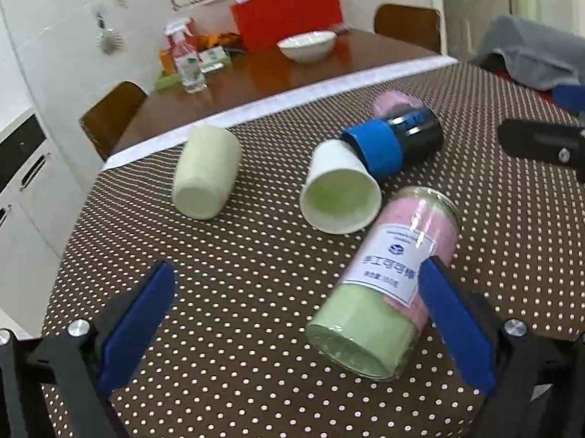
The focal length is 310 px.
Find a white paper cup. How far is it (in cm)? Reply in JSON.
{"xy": [340, 193], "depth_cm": 30.3}
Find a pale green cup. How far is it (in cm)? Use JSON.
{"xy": [206, 179], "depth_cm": 33.7}
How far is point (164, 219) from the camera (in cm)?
38.4
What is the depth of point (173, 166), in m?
0.51
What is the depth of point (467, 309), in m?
0.08
